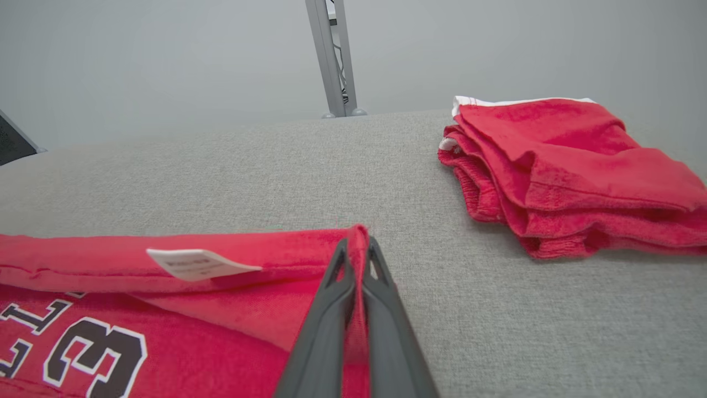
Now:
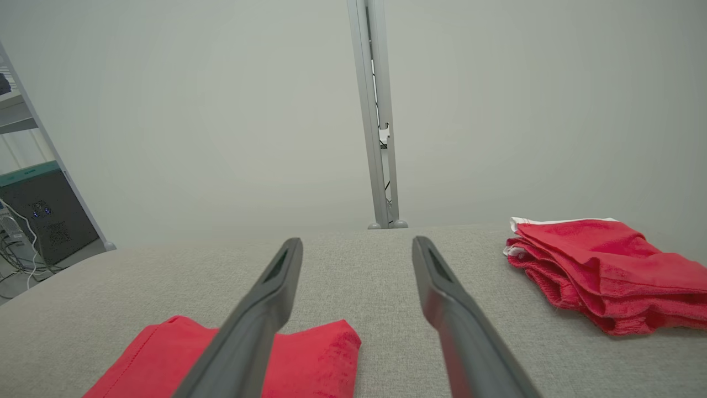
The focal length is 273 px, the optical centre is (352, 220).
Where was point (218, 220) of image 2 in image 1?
[149, 114]
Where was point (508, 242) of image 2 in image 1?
[445, 131]
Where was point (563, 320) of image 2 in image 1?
[479, 234]
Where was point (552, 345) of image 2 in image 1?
[452, 267]
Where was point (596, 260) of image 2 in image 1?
[532, 156]
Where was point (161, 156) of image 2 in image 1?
[58, 33]
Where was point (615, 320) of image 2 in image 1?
[541, 241]
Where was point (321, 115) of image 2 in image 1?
out of view
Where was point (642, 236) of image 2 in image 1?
[620, 125]
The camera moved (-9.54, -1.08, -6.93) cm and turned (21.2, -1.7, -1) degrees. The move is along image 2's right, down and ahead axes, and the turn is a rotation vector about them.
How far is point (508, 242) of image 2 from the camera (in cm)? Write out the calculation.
Match in image 1: (445, 131)
Lens distortion: small
With the camera's turn undone = (445, 131) rotated by (-21.2, 1.7, 1) degrees = (450, 236)
Shift in x = 450 - 508 = -58 px
Pixels from centre = 450 - 352 = 98 px
Depth = (focal length * move right - pixels from centre * move ahead) / shift = (273 * (-9.54) - 98 * (-6.93)) / (-58) = (-2604.42 - (-679.14)) / (-58) = -1925.28 / (-58) = 33.2 cm
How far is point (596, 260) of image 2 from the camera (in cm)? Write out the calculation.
Match in image 1: (532, 156)
Lens distortion: too large to triangulate
Depth: about 21.5 cm
